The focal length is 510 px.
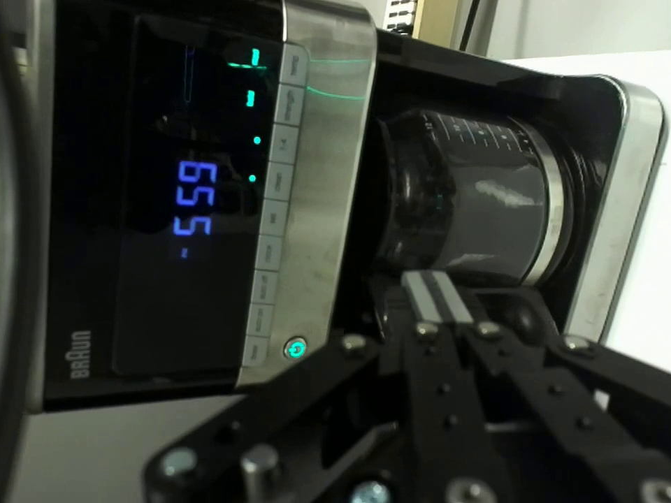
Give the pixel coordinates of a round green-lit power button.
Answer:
(296, 348)

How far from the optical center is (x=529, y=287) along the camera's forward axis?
0.324 meters

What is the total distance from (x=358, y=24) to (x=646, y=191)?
238 millimetres

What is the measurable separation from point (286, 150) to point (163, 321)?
91mm

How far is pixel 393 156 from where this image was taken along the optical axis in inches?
11.23

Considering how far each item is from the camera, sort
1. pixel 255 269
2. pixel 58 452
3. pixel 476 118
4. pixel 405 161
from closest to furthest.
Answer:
pixel 255 269 < pixel 405 161 < pixel 476 118 < pixel 58 452

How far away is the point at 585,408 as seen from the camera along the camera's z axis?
9.4cm

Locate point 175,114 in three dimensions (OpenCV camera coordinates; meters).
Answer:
(-0.062, -0.053, 0.198)

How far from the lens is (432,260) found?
11.81 inches

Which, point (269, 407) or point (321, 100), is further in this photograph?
point (321, 100)

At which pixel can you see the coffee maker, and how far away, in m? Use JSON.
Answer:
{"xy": [322, 196], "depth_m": 0.233}

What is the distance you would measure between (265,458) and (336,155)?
0.541 ft

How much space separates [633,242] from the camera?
13.83 inches

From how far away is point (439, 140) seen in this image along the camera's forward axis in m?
0.303

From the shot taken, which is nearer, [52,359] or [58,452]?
[52,359]

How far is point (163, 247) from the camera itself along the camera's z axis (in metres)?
0.211

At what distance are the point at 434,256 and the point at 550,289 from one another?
0.326 ft

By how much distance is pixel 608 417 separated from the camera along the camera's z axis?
0.303ft

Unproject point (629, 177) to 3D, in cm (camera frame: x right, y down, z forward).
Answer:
(18.4, -4.7, 32.2)
